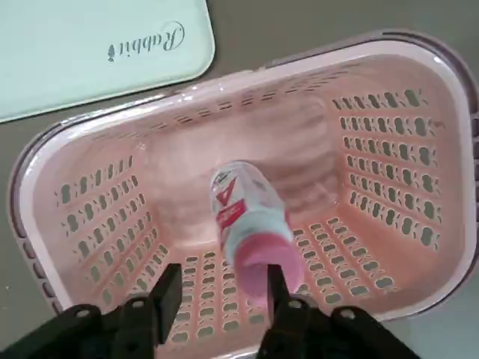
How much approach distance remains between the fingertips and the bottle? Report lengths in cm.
Approximately 1.3 centimeters.
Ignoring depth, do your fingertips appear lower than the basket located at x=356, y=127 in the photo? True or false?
True.
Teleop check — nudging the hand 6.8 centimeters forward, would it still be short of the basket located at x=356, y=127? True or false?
True
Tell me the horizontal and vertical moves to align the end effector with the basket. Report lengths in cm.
You'd go 12.3 centimeters to the right and 8.9 centimeters up.
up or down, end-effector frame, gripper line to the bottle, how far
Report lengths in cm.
That's 2.1 centimeters up, gripper frame.
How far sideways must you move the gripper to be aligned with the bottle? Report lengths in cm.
About 1.6 centimeters to the right, I think.
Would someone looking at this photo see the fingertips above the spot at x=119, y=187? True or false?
False.
